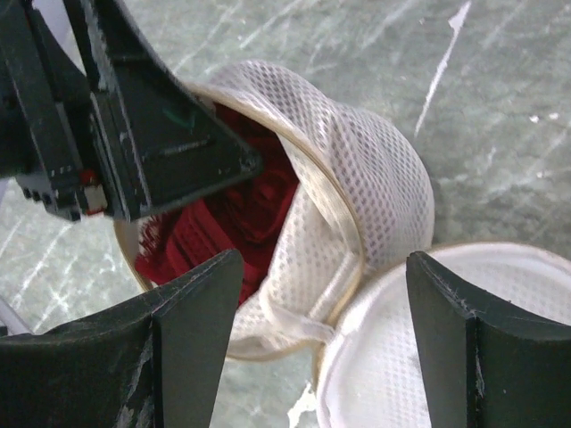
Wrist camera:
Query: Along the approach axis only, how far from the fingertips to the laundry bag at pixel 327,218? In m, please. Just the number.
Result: 0.028
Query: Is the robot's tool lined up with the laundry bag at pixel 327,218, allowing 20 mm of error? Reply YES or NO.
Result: YES.
